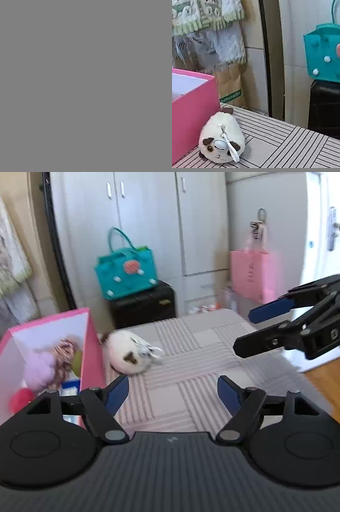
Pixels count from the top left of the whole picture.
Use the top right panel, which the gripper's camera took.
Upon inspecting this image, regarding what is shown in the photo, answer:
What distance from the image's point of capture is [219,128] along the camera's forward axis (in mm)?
329

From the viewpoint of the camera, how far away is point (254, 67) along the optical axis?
1391mm

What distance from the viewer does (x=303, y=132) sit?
1.346 ft

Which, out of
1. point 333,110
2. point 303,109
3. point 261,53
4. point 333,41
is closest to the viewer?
point 333,41

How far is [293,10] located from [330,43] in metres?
0.291

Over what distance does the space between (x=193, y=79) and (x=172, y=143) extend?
5.76 inches

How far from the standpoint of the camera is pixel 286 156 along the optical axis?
1.154 feet

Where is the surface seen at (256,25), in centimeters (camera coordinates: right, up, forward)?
(1.6, 33.2, 126.3)

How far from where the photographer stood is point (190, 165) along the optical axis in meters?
0.338

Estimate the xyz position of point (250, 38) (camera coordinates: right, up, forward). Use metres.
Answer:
(-0.024, 0.272, 1.322)

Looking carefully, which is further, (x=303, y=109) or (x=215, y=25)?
(x=303, y=109)

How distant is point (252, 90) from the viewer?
146.5 centimetres

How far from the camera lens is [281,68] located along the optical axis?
4.716ft

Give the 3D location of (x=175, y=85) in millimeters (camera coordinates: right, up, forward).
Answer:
(-175, -1, 472)

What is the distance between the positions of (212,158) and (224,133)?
0.044 meters

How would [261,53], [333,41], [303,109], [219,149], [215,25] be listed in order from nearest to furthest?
[219,149], [333,41], [215,25], [303,109], [261,53]

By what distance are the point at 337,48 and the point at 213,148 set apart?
0.649m

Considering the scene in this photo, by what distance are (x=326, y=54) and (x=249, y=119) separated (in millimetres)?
524

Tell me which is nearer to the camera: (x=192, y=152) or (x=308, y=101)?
(x=192, y=152)

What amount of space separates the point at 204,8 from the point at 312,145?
0.897 m

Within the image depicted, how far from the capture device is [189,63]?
160.6 cm

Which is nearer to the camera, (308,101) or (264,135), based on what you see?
(264,135)

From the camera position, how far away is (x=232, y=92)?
1281mm
